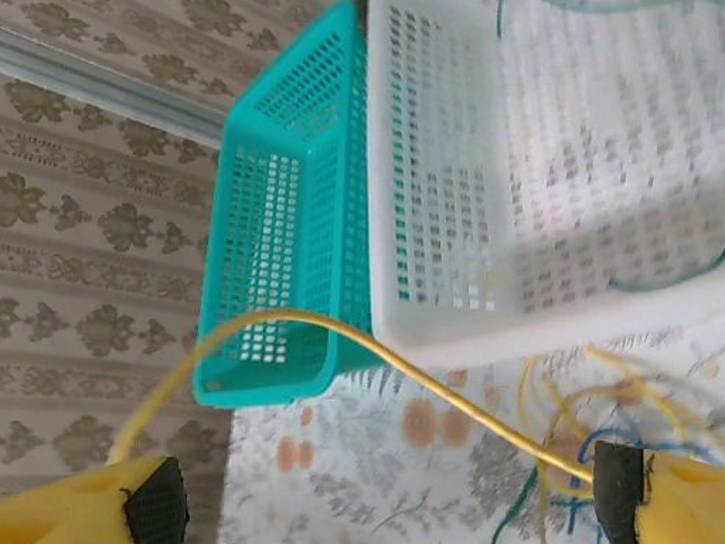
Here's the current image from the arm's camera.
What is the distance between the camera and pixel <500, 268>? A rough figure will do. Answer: About 406 mm.
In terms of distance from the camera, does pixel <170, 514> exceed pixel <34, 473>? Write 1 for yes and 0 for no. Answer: 0
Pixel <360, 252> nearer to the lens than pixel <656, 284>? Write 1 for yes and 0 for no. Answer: 0
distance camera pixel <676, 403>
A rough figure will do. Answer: About 299 mm.
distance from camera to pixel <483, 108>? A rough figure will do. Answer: About 448 mm.
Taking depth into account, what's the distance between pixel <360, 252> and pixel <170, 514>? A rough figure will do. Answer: About 344 mm.
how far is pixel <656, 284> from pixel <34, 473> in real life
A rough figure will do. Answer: About 699 mm.
